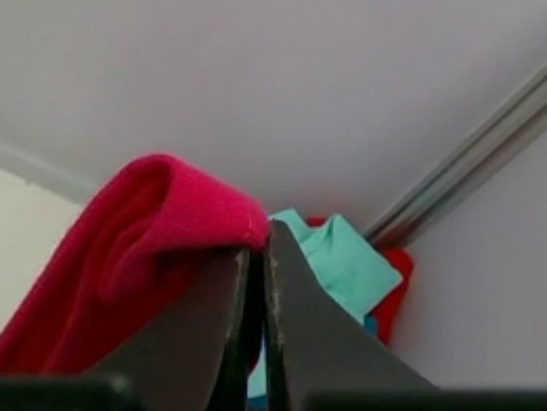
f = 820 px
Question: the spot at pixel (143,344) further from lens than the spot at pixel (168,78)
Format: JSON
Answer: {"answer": false}

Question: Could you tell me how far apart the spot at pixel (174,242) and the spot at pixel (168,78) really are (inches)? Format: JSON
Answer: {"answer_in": 25.7}

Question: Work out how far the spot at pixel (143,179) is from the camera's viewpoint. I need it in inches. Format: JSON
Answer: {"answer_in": 5.0}

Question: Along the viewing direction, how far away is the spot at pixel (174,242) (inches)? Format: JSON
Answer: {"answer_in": 4.8}

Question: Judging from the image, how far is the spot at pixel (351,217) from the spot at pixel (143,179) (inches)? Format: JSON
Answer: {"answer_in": 29.8}

